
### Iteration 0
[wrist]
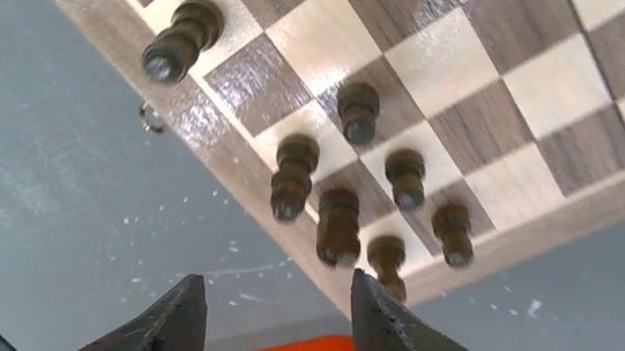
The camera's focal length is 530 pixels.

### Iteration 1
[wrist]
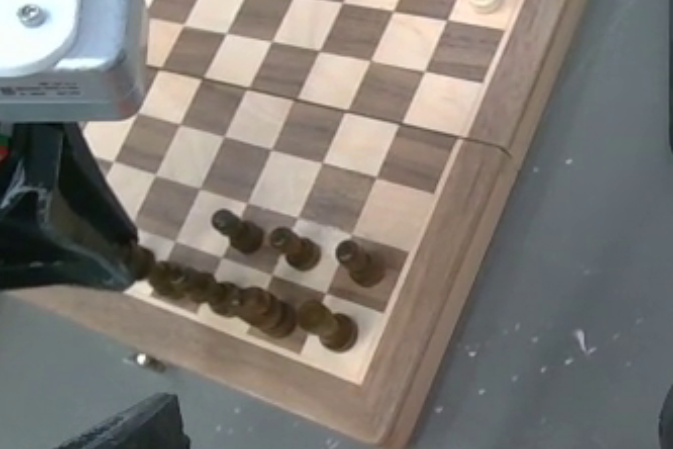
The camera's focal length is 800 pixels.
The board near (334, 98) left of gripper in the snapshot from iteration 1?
Yes
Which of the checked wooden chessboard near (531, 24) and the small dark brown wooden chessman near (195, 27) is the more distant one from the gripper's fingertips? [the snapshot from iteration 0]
The checked wooden chessboard
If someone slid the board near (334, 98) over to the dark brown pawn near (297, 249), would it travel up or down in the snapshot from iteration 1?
Down
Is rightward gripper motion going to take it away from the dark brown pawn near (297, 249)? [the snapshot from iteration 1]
Yes
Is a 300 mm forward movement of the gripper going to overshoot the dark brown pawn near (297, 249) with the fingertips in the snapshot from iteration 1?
Yes
